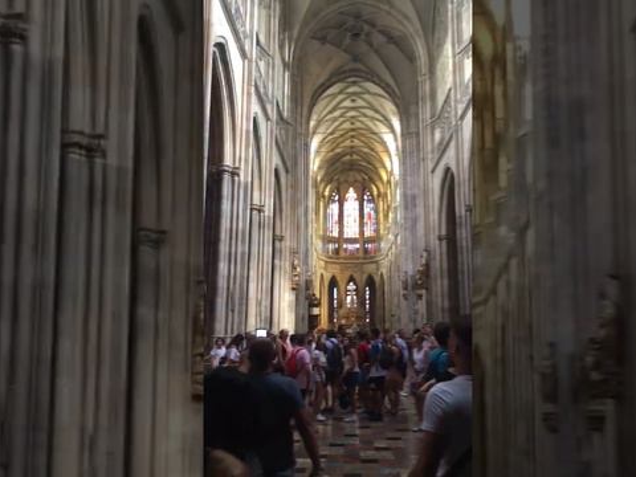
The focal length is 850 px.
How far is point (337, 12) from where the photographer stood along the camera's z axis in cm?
3249

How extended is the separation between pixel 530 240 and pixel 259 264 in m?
15.6

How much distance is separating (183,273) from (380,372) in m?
9.65

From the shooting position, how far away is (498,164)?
687 cm

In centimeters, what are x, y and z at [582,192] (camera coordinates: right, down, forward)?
(219, -38, 702)

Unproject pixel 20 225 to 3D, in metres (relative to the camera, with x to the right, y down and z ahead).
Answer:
(-1.55, -0.07, 4.47)

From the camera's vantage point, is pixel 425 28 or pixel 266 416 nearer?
pixel 266 416

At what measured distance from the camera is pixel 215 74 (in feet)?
56.8

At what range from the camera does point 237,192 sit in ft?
60.3

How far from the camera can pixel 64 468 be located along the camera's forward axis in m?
4.93

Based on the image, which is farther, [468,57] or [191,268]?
[468,57]

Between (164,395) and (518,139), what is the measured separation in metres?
3.50

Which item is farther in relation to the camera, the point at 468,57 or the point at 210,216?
the point at 468,57

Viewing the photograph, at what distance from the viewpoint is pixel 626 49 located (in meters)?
6.95

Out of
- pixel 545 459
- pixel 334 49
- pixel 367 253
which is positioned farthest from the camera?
pixel 367 253

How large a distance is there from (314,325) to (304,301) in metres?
10.5

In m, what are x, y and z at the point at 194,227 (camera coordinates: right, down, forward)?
(-1.04, -0.09, 7.20)

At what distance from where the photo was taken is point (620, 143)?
692cm

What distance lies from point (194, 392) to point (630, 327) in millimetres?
3501

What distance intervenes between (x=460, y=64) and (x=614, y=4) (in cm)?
1578

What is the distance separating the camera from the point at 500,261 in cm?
661

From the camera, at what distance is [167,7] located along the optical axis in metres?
7.14

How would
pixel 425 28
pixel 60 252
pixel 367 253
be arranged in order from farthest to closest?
pixel 367 253
pixel 425 28
pixel 60 252
